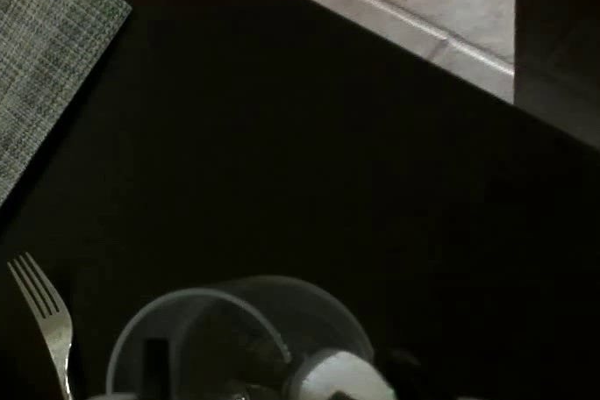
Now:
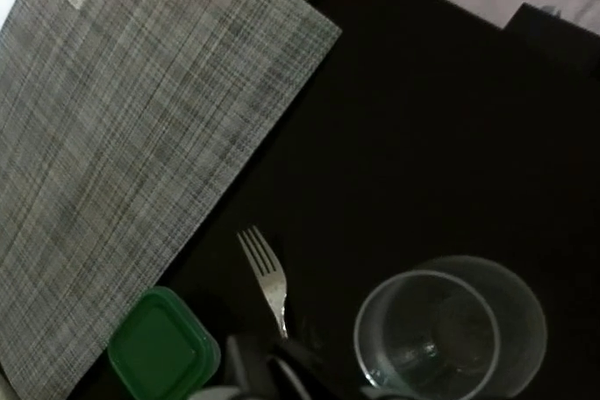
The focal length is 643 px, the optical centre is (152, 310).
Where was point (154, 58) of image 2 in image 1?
out of view
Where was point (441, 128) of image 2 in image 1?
[247, 125]
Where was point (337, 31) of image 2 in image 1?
[125, 7]
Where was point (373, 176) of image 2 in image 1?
[170, 188]
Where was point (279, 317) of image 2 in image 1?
[61, 372]
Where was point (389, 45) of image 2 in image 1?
[185, 23]
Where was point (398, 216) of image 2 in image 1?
[200, 237]
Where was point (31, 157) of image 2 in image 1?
out of view
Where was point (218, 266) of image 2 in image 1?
out of view
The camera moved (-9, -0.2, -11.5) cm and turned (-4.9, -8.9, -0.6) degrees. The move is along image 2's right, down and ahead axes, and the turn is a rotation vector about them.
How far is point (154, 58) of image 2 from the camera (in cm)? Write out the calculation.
Match in image 1: out of view, so can't triangulate
Depth ≈ 54.1 cm
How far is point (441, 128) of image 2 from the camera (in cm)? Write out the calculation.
Match in image 1: (247, 125)
Lens distortion: small
Corrected for the turn = (247, 125) rotated by (4.9, 8.9, 0.6) degrees = (359, 57)
Disparity in x = 359 − 441 = -82 px
Pixels from centre = 359 − 152 = 207 px
Depth = (focal length × move right − pixels from centre × move ahead) / disparity = (643 × (-9) − 207 × (-11.5)) / (-82) = (-5787 − (-2380.5)) / (-82) = -3406.5 / (-82) = 41.5 cm
